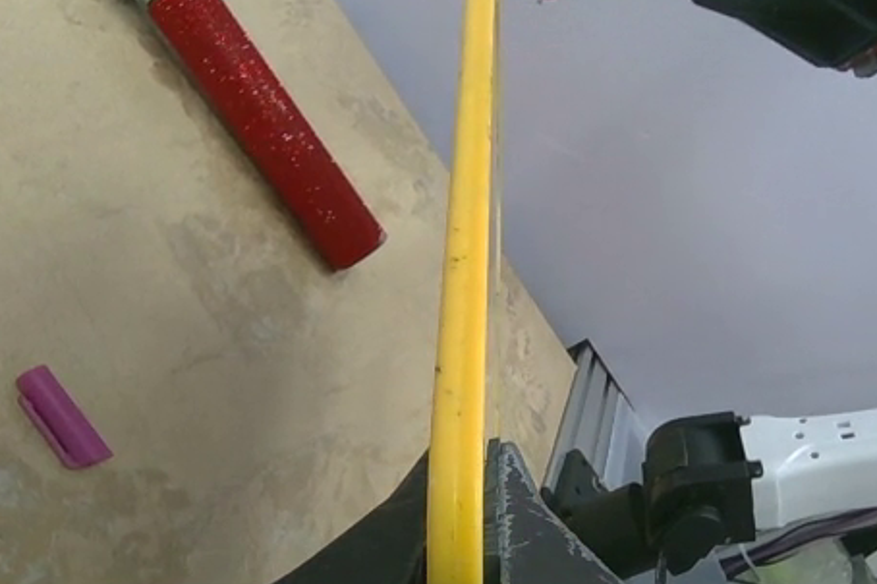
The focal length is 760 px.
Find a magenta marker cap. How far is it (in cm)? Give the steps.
Pixel: (58, 418)
Opposite edges: (23, 372), (92, 465)
Span in the image = sqrt((92 - 23)**2 + (465 - 372)**2) = 116 px
Actual span ~ 4.2 cm
Depth = focal length * actual span / span in the image = 760 * 4.2 / 116 = 27.5 cm
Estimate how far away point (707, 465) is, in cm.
49.9
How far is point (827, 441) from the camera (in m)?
0.489
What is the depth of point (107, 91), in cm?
37.9
